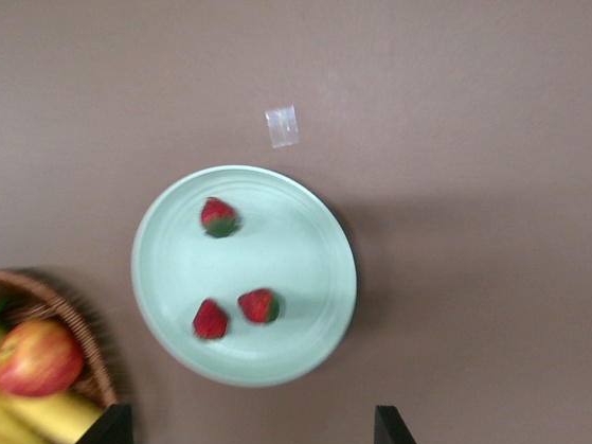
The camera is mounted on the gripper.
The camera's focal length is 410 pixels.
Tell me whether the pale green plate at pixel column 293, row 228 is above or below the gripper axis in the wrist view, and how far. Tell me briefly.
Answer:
Nudge it 2.8 in up.
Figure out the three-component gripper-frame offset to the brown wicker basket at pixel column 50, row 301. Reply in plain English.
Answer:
8.1 in left, 0.1 in up and 8.6 in forward, relative to the hand.
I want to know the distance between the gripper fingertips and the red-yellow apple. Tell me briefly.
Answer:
It's 11.3 in.
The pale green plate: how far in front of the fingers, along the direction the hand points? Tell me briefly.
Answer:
Roughly 7.7 in ahead of the tips.
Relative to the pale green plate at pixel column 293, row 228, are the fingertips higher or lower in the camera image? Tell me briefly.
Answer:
The fingertips are lower in the camera image.
